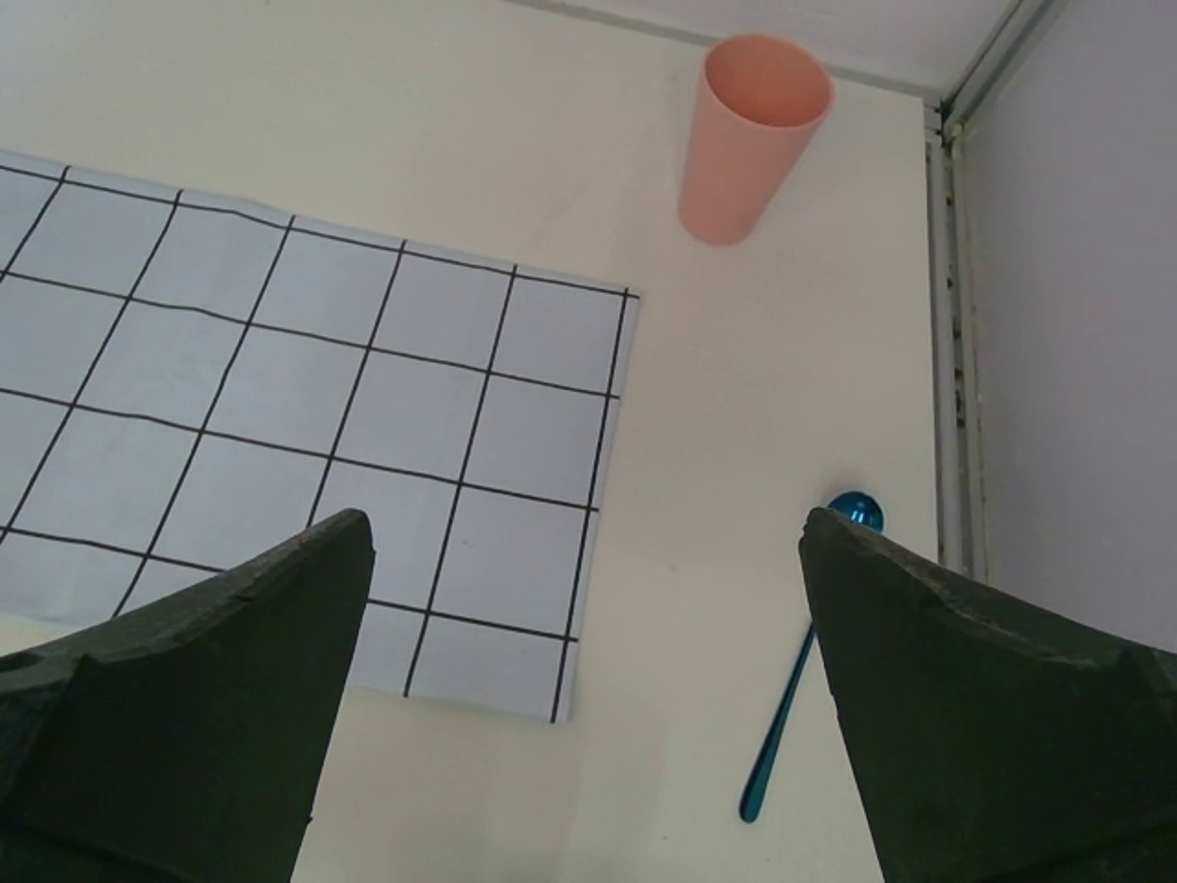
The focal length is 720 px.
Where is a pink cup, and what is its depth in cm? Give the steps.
Position in the image: (765, 92)
Edge pixels: (695, 107), (790, 169)
Size in the image = sqrt((790 - 695)^2 + (169 - 107)^2) = 113 px
Physical size: about 7.5 cm
Distance = focal length * physical size / size in the image = 720 * 7.5 / 113 = 47.8 cm
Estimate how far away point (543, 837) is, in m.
0.383
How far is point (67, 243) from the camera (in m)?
0.491
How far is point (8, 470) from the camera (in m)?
0.425
